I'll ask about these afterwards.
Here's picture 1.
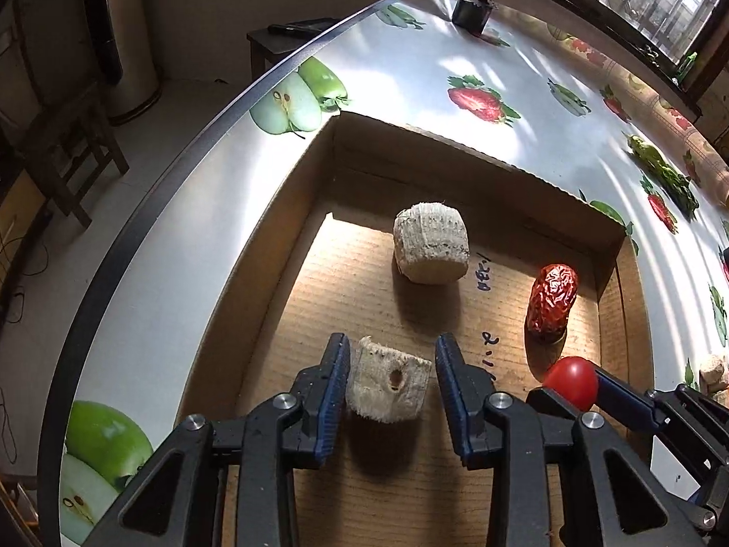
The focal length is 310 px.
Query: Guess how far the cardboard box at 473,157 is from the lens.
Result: Approximately 15.8 centimeters
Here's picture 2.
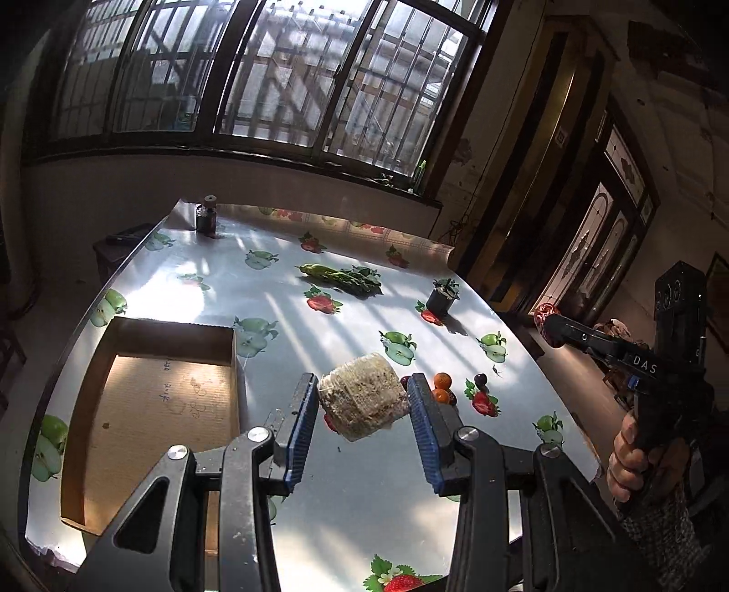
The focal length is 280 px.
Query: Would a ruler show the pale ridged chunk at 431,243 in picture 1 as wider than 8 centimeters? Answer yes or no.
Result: No
